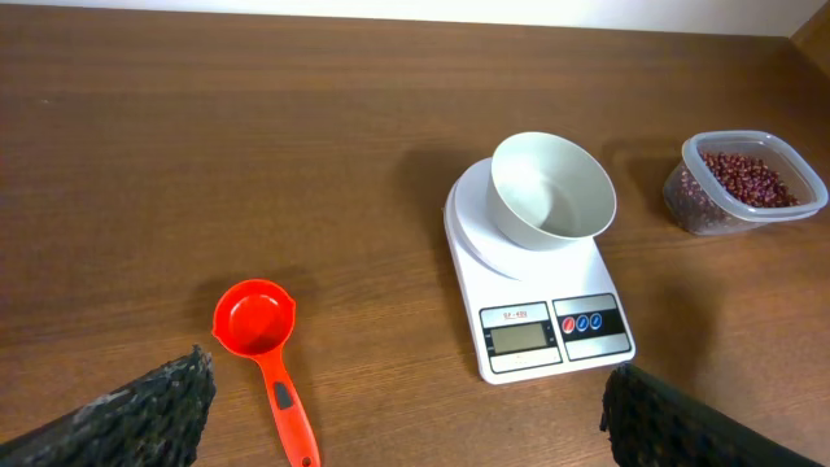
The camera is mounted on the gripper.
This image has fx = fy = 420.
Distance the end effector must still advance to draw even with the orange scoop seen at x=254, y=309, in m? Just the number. 0.204
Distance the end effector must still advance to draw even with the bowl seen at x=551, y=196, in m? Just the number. 0.330
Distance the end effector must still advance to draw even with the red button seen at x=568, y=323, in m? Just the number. 0.238
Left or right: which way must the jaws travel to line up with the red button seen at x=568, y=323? right
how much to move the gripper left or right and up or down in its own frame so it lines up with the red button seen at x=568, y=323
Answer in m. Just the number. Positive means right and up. 0.139, -0.169
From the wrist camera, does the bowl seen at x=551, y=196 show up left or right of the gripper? right
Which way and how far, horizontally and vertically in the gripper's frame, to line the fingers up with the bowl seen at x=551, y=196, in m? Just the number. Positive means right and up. 0.137, -0.081
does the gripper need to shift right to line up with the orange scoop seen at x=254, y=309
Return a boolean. false
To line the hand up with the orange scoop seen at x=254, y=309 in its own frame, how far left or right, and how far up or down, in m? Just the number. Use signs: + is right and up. -0.129, -0.130
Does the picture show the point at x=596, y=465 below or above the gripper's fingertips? below
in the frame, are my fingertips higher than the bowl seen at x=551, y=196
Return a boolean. false
